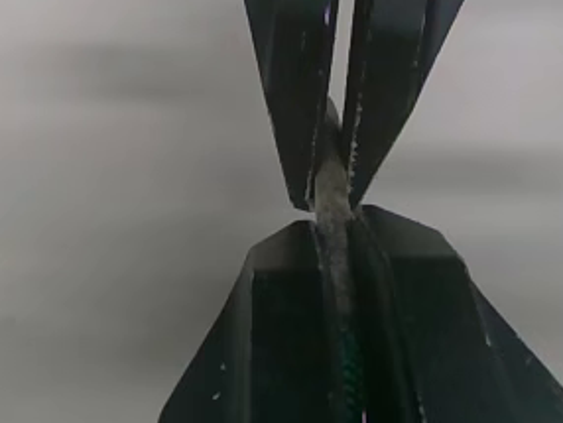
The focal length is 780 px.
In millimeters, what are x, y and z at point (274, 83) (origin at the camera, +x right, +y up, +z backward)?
(-1, 17, -102)

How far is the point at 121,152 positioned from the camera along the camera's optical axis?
0.528 feet

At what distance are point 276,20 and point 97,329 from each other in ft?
0.208

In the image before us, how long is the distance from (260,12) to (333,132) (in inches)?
0.81

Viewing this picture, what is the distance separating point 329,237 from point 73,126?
88 mm

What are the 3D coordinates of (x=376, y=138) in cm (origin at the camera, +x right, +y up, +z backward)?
(1.3, 1.0, -10.4)

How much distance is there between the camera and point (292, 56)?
0.329 feet

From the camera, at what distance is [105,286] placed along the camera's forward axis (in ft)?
0.453

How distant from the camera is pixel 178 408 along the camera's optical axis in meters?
0.070

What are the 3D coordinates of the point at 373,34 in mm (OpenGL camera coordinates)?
(12, 23, -99)

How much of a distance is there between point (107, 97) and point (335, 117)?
0.078 m

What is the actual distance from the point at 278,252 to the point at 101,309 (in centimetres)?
5.9

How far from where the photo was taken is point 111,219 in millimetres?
149

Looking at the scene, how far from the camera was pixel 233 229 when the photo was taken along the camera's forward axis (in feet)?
0.486

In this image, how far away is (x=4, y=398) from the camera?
123 mm

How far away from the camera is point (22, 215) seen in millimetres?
148

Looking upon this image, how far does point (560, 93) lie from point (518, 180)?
0.112ft

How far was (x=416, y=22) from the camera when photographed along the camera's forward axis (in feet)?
0.324
